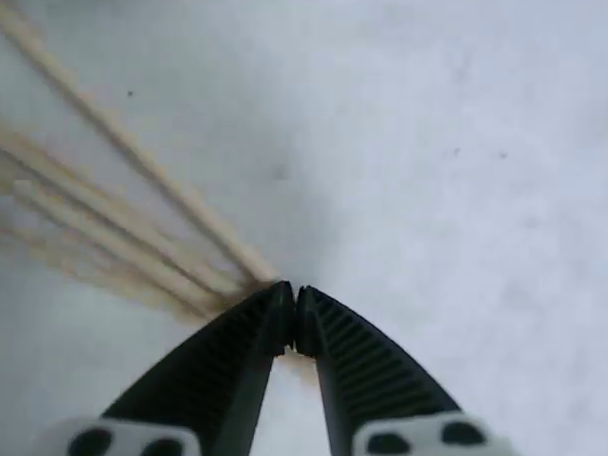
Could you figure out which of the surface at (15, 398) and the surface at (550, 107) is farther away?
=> That would be the surface at (15, 398).
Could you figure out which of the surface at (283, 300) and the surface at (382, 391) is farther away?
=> That would be the surface at (283, 300).
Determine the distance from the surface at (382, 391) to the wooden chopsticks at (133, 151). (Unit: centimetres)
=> They're about 9.2cm apart.
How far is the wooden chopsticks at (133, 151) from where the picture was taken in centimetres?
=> Depth: 12.8cm.
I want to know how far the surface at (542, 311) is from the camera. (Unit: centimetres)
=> Maybe 13.7cm.
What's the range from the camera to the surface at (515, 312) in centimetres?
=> That's 13.8cm.
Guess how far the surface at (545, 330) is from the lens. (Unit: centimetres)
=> Depth: 13.9cm.
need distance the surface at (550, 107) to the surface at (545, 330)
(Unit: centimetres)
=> Looks like 6.7cm.
